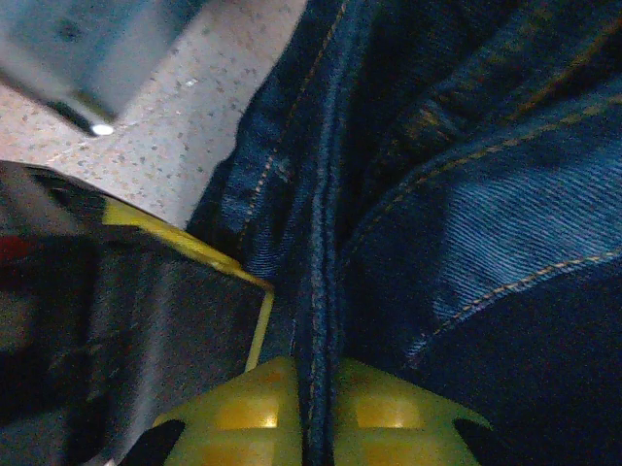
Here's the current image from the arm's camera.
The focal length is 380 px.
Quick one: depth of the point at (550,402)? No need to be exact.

0.11 m.

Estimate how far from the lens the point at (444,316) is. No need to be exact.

0.12 m.

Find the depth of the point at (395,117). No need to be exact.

0.12 m.

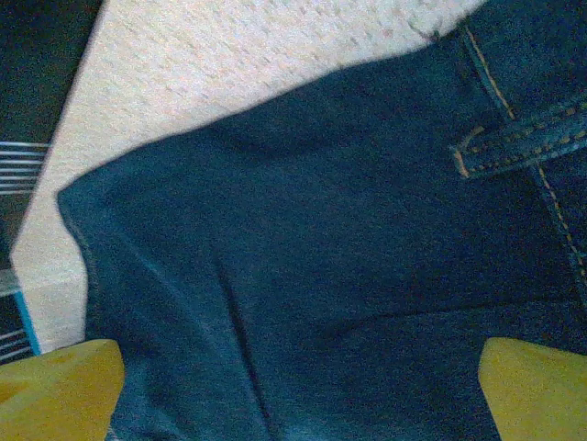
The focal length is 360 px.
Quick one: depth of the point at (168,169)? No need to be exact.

0.26 m.

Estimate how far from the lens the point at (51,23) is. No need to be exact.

0.30 m.

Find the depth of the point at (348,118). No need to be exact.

0.16 m.

